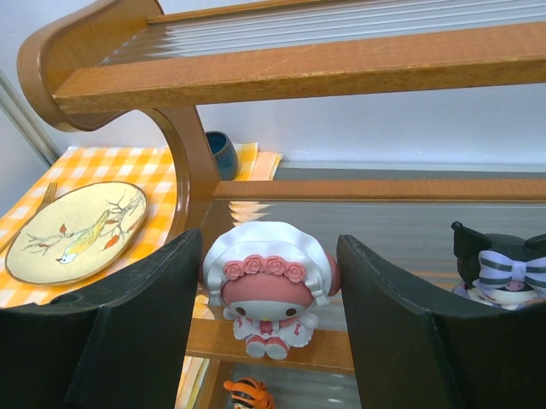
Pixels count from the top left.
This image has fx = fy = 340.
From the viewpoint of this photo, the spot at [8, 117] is 60.9cm away.
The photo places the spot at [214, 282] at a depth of 12.7cm.
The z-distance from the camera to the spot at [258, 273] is 12.5cm.
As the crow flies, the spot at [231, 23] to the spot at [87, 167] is 56.5cm.
